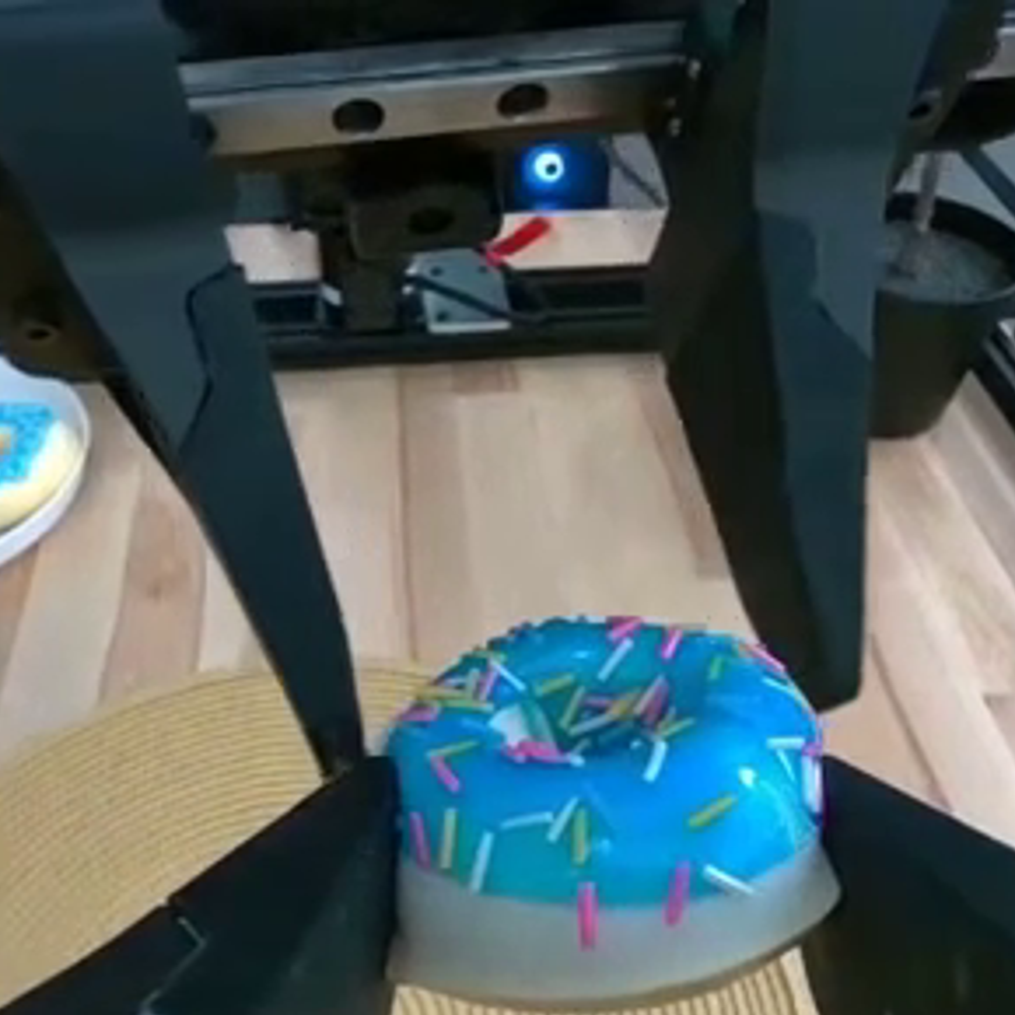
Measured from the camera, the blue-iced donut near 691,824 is 8.6 centimeters away.
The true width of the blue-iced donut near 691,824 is 3.4 centimeters.
